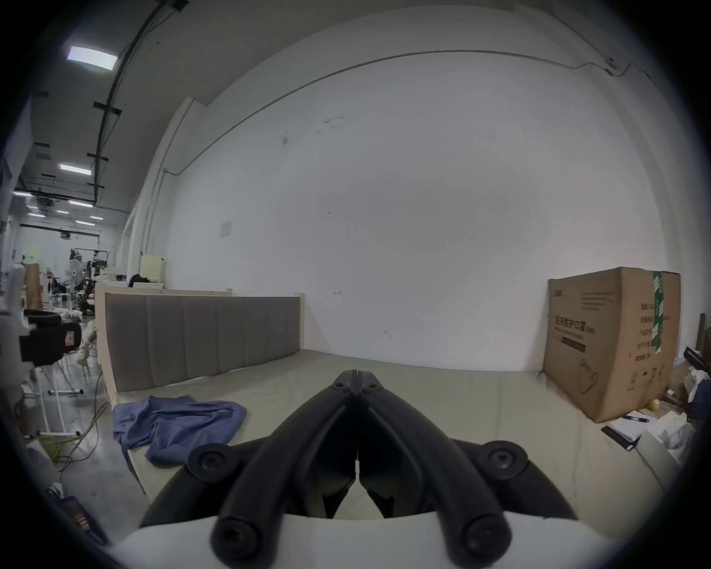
(1) What distance separates the point at 225,192 from the camera? Reply in plain English.
Solution: Roughly 7ft from the viewpoint.
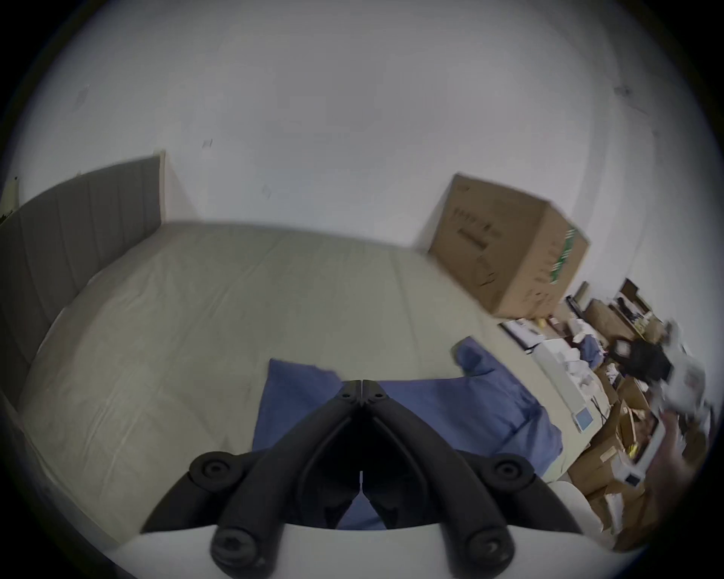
(2) What distance separates the point at 319,386 from the camera? Reply in plain English.
Solution: Roughly 1ft from the viewpoint.
